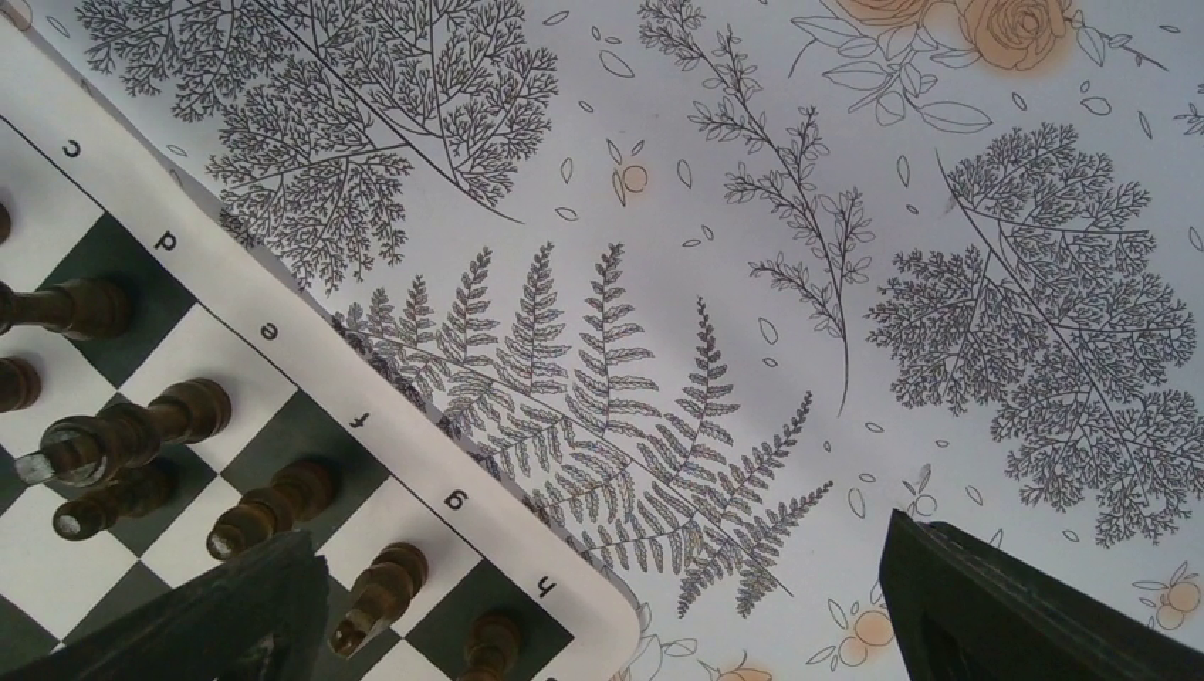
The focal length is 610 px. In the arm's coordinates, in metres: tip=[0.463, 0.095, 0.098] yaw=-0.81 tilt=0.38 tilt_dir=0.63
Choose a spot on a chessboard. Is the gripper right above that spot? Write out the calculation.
Chessboard: at (102, 220)
Going straight down, the gripper lands at: (606, 442)
Offset right in the image ~ -0.144 m
Offset up in the image ~ 0.066 m
Image right, in the arm's axes = (cos(yaw), sin(yaw)) = (cos(-0.81), sin(-0.81)) = (0.689, -0.724)
Image up, in the arm's axes = (-sin(yaw), cos(yaw)) = (0.724, 0.689)
Move = offset right * image right + offset up * image up = -0.144 * (0.689, -0.724) + 0.066 * (0.724, 0.689) = (-0.051, 0.150) m
Target = tip + move = (0.463, 0.095) + (-0.051, 0.150) = (0.412, 0.245) m
Length of the move = sqrt((-0.051)**2 + 0.150**2) = 0.158 m
Lined up (within 0.02 m)? 0.158 >= 0.02, so no
